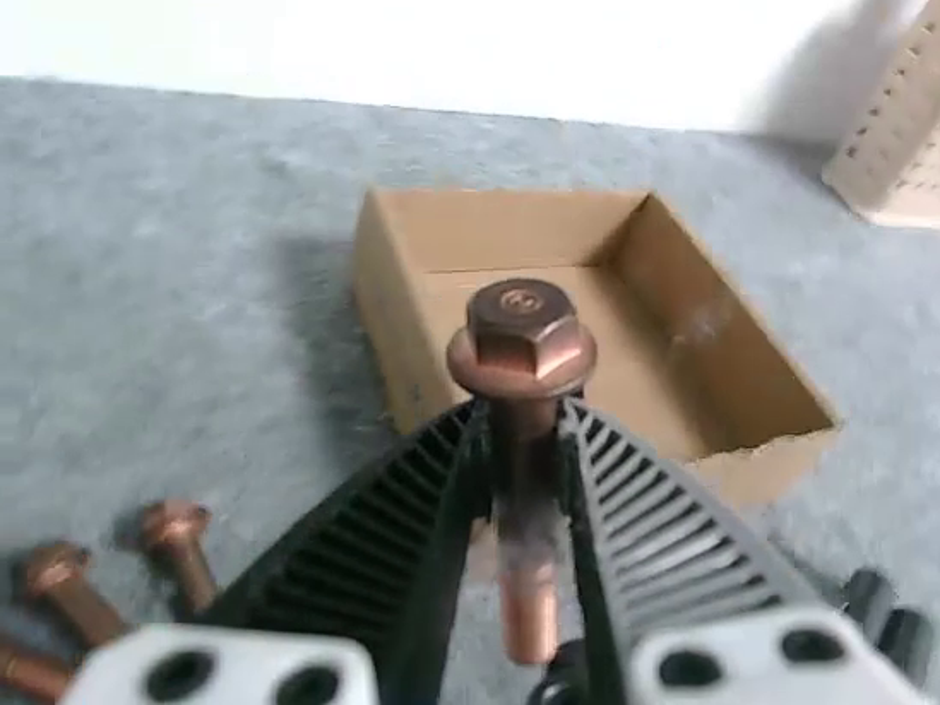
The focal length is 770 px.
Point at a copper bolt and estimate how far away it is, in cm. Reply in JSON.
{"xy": [55, 567], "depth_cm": 20.8}
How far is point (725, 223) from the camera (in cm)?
51.4
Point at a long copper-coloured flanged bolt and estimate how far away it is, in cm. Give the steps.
Position in the image: (173, 524)
Endpoints: (174, 499), (183, 598)
Size in the image = sqrt((183 - 174)^2 + (598 - 499)^2) = 99 px
Actual size ≈ 2.8 cm
Distance from the camera = focal length * actual size / size in the image = 770 * 2.8 / 99 = 21.8 cm
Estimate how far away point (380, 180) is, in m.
0.421
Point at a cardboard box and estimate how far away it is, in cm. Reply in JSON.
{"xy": [690, 372], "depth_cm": 37.0}
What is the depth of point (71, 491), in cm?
23.8
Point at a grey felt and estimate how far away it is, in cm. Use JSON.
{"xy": [189, 355], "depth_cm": 29.2}
